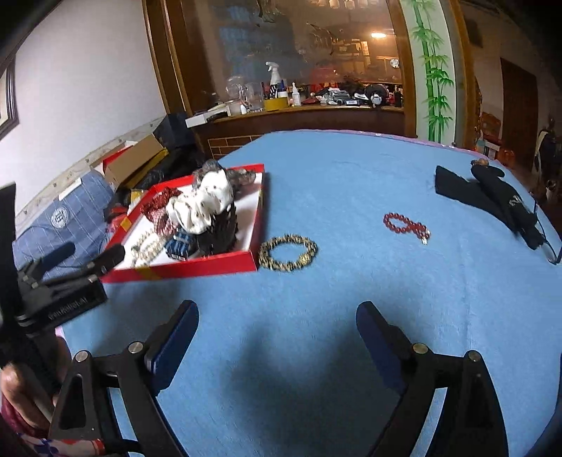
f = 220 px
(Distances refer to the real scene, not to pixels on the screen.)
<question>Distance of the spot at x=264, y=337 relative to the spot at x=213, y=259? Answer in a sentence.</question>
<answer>The Euclidean distance from the spot at x=213, y=259 to the spot at x=264, y=337 measures 9.7 centimetres.</answer>
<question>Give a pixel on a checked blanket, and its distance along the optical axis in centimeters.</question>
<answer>I can't find the checked blanket in this picture.</answer>
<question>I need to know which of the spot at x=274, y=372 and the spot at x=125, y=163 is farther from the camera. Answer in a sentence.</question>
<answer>In this photo, of the spot at x=274, y=372 and the spot at x=125, y=163, the more distant one is the spot at x=125, y=163.</answer>
